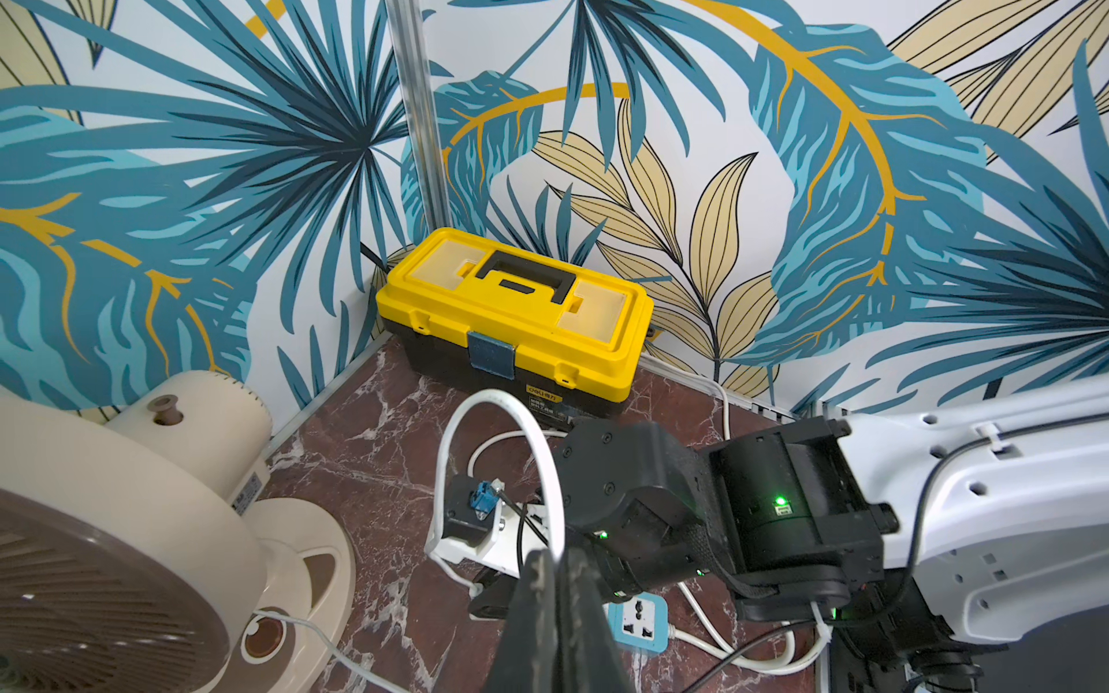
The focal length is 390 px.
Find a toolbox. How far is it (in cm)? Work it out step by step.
Pixel: (514, 321)
Edges: (379, 290), (635, 367)
Size in pixels = √((635 - 379)² + (367 - 290)²) = 267 px
Real size ≈ 35.2 cm
Distance = focal length × real size / size in pixels = 390 × 35.2 / 267 = 51.4 cm
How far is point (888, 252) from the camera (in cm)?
47.3
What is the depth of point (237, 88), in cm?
40.5
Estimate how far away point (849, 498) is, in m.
0.202
